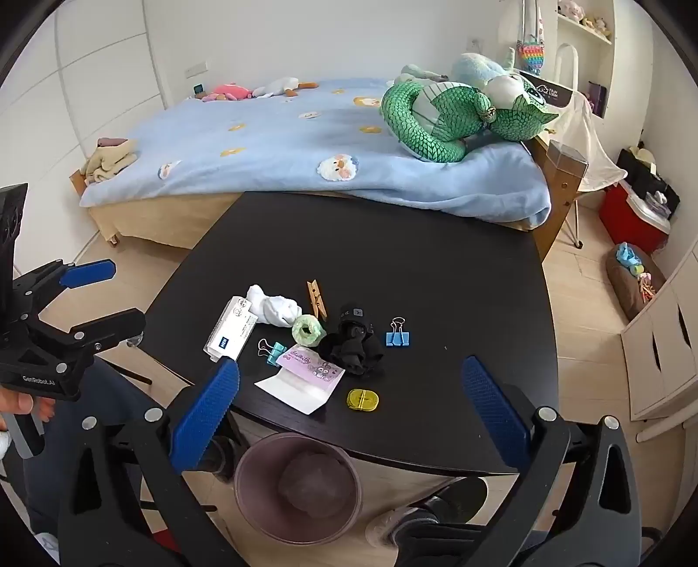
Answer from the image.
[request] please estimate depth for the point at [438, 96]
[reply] around 42.2cm
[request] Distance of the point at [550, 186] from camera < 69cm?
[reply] yes
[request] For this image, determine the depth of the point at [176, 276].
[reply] around 38.9cm
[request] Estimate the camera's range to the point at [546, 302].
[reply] around 30.7cm
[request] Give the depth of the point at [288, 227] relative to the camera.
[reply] around 44.2cm
